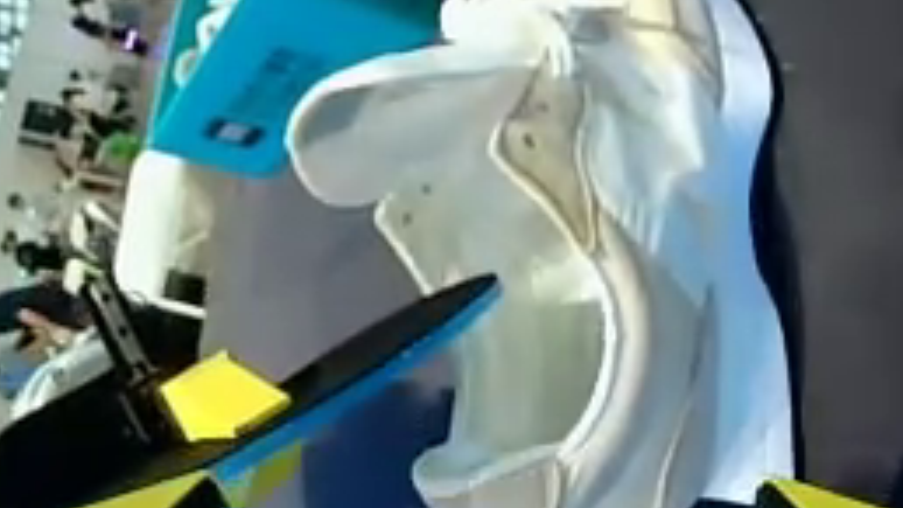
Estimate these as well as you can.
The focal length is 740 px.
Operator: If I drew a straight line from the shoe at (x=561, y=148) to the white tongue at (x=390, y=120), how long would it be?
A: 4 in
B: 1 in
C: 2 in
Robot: C: 2 in
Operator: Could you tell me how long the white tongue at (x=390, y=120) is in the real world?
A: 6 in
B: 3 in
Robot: B: 3 in
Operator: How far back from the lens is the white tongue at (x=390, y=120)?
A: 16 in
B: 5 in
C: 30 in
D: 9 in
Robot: D: 9 in
